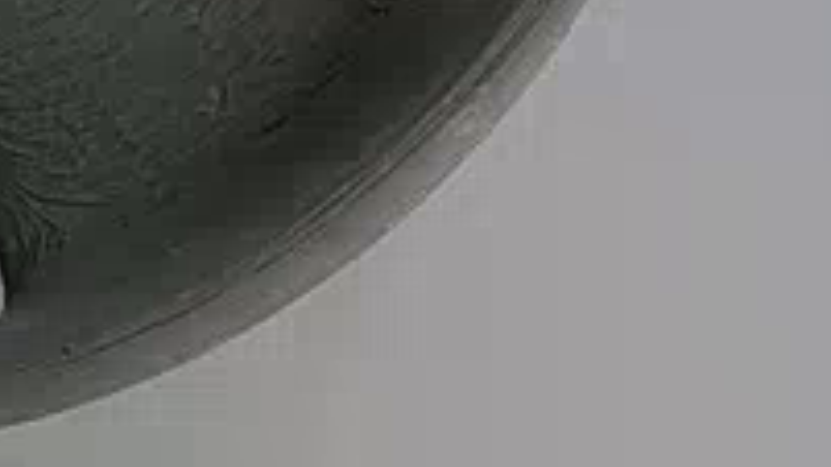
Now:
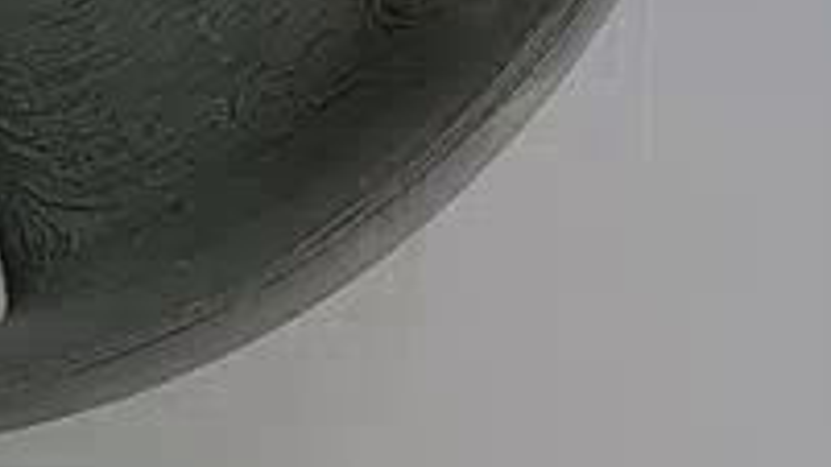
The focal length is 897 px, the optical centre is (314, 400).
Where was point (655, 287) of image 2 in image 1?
[581, 322]
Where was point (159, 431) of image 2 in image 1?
[107, 422]
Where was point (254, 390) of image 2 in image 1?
[198, 391]
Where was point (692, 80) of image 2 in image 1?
[628, 132]
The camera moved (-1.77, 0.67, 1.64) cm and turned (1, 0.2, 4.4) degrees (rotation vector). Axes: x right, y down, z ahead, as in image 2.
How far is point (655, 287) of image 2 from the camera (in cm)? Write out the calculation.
Match in image 1: (581, 322)
Lens distortion: small
Corrected for the turn = (581, 322) rotated by (-1, -0.2, -4.4) degrees = (571, 318)
Disparity in x = 571 - 655 = -84 px
Pixels from centre = 571 - 314 = 257 px
Depth = (focal length * move right - pixels from centre * move ahead) / disparity = (897 * (-1.77) - 257 * 1.64) / (-84) = (-1587.69 - 421.48) / (-84) = -2009.17 / (-84) = 23.9 cm
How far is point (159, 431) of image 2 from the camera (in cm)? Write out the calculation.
Match in image 1: (107, 422)
Lens distortion: small
Corrected for the turn = (107, 422) rotated by (-1, -0.2, -4.4) degrees = (106, 454)
Disparity in x = 106 - 159 = -53 px
Pixels from centre = 106 - 314 = -208 px
Depth = (focal length * move right - pixels from centre * move ahead) / disparity = (897 * (-1.77) - (-208) * 1.64) / (-53) = (-1587.69 - (-341.12)) / (-53) = -1246.57 / (-53) = 23.5 cm
